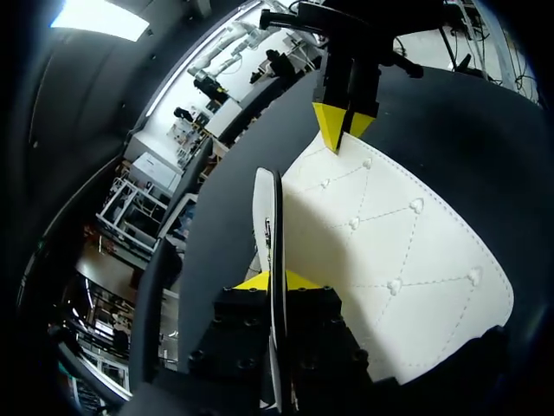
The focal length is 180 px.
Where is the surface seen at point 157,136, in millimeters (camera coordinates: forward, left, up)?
(4679, 3816, 2240)

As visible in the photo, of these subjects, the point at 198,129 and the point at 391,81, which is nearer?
the point at 391,81

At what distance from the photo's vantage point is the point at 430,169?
119mm

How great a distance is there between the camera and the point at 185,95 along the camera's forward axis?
4.230m

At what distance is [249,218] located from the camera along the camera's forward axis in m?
0.302

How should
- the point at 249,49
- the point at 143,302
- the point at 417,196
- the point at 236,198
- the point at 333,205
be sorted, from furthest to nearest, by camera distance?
the point at 249,49 > the point at 143,302 > the point at 236,198 > the point at 333,205 > the point at 417,196

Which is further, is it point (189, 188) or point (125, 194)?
point (125, 194)

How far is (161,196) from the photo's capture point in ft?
12.188

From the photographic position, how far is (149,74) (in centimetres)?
321.9

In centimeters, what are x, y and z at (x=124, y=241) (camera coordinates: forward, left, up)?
(198.2, 226.3, -51.9)

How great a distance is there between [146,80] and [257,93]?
4.888m

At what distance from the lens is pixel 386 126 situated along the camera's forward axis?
18.2 cm

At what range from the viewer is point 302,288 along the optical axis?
8.9cm

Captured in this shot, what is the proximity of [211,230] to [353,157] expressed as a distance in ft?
1.211

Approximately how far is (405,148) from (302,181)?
0.117 metres

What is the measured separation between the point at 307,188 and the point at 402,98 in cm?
20.3

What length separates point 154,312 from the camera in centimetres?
62.5
